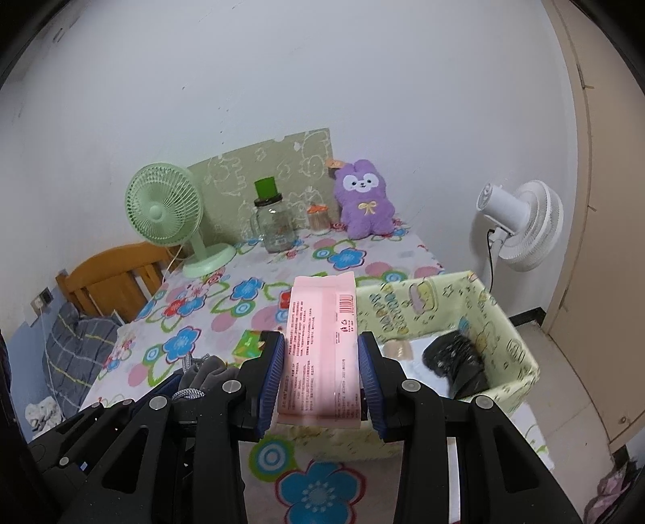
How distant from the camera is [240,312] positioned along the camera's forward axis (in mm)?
444

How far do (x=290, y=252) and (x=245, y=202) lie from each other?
0.801 feet

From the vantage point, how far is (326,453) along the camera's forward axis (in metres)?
0.17

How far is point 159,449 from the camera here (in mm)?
45

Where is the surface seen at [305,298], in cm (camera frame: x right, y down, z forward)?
(-0.9, 1.3, 14.4)

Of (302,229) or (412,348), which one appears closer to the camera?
(412,348)

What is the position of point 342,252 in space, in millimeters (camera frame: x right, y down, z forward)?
(51, -55, 565)

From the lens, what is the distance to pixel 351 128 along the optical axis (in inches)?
23.73

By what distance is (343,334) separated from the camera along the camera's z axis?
0.13 metres

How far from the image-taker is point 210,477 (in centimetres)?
4.0

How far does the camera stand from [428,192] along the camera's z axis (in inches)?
27.29

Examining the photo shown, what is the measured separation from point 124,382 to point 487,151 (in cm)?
113.3

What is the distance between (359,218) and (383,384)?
54.3cm

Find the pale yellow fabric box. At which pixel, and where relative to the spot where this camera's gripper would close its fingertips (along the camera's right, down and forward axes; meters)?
(504, 323), offset (0.167, 0.006, 0.049)

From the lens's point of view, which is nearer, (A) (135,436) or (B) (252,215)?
(A) (135,436)

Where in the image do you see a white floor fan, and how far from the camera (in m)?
[520,222], 0.525 m

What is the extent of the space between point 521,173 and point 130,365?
1.27 meters

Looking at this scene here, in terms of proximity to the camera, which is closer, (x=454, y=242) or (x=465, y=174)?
(x=465, y=174)

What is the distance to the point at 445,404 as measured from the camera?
0.230 feet

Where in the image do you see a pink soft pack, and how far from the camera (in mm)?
(323, 343), 124 mm
